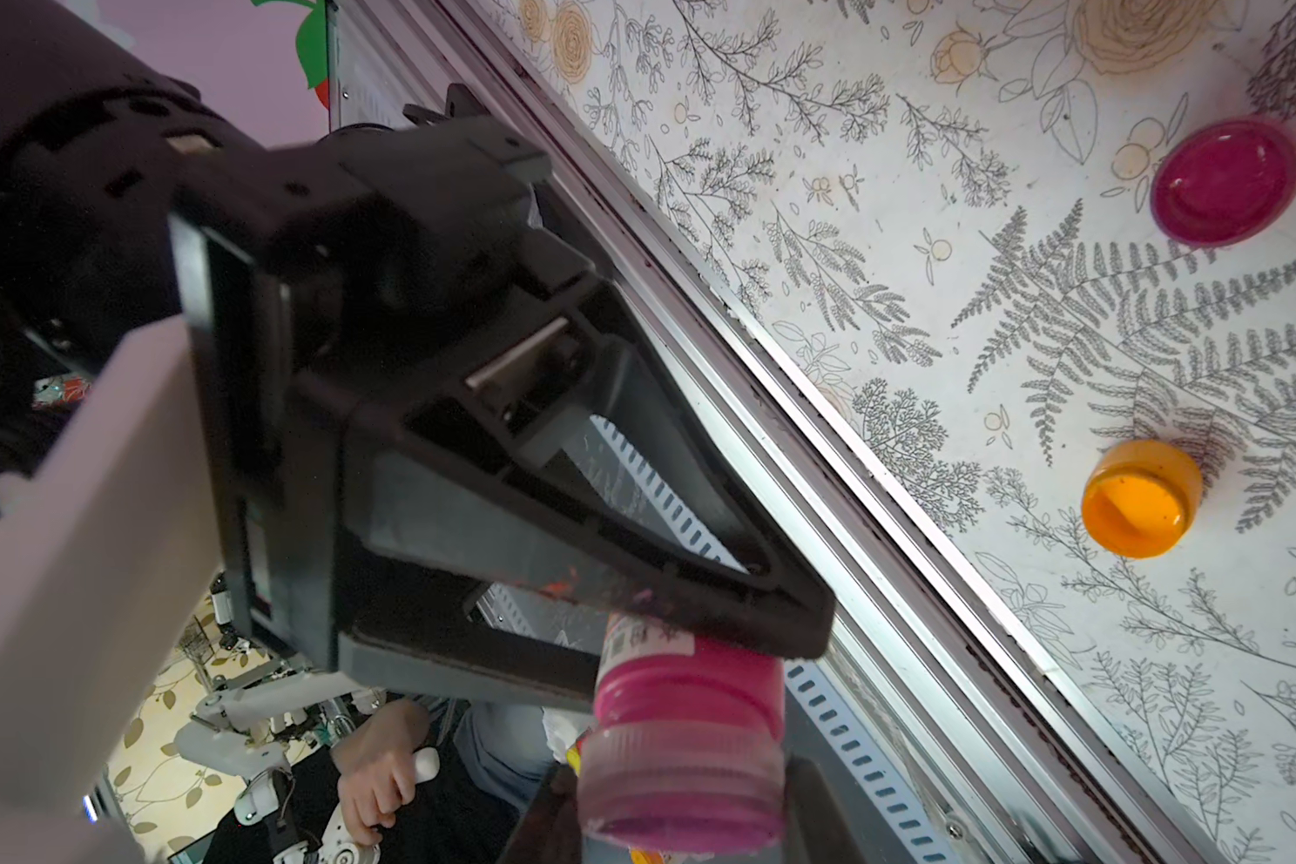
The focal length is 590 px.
Operator: Check whether the lid measures more than 30 mm from side to side.
Robot: No.
Operator: Compare the pink disc with the lid: which one is closer to the camera?
Robot: Pretty sure it's the lid.
Operator: Estimate, in the real 3D scene, the distance from the lid @ [680, 779] to the pink disc @ [1225, 182]. Give it in mm.
Robot: Roughly 210 mm in a straight line.
